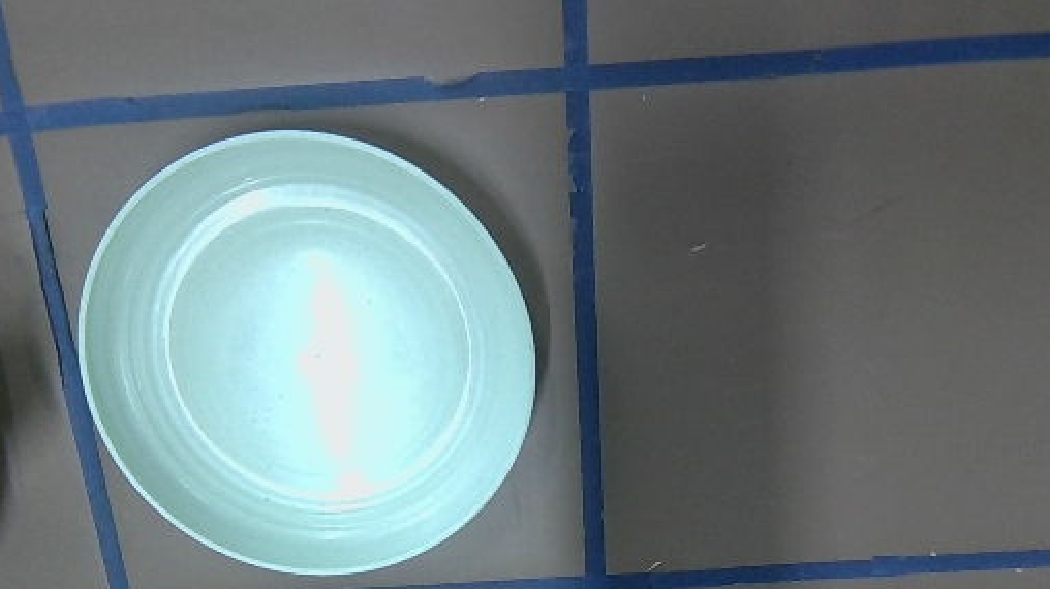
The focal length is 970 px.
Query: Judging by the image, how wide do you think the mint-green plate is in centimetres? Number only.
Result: 19.7
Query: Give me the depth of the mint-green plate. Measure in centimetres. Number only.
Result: 43.4
